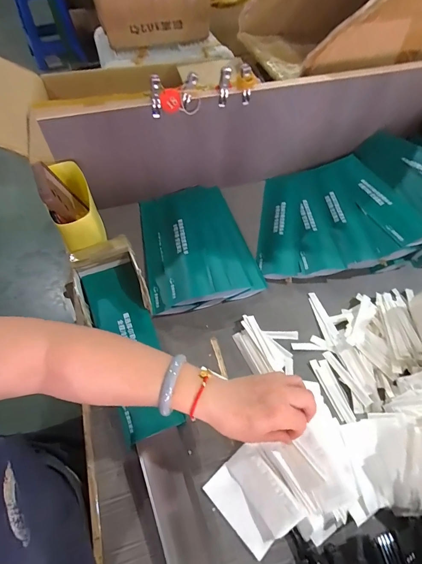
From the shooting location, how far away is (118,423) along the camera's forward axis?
44.1cm

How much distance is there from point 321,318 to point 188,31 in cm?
100.3

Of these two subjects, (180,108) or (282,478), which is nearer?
(282,478)

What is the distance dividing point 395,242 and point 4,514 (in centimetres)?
61.5

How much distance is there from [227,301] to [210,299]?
0.118 ft

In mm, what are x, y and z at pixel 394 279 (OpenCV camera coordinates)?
(343, -4, 599)

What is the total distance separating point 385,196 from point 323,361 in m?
0.36

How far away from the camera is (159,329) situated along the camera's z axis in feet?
1.71

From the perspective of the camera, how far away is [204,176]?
727 mm

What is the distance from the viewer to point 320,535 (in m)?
0.37

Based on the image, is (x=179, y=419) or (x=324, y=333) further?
(x=324, y=333)

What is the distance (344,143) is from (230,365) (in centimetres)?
52.7

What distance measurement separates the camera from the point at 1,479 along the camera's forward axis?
0.805 feet

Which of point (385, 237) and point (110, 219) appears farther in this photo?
point (110, 219)

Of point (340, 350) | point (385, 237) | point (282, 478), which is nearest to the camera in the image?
point (282, 478)

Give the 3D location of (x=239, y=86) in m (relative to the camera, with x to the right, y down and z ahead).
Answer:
(0.049, -0.336, 0.552)

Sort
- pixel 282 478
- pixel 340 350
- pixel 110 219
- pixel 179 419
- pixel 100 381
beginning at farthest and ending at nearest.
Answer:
pixel 110 219, pixel 340 350, pixel 179 419, pixel 282 478, pixel 100 381

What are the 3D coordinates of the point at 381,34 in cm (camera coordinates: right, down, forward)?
(32.2, -46.8, 60.7)

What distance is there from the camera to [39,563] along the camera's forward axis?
263 millimetres

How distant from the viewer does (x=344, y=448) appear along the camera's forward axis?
39.6 centimetres

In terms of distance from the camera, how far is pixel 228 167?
2.331 ft

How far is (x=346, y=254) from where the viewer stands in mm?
564

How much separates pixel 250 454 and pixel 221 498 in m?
0.06
